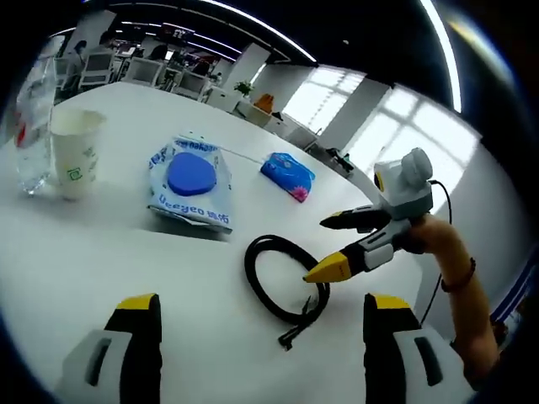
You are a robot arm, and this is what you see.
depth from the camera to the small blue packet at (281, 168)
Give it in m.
0.42m

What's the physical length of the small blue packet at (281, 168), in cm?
13cm

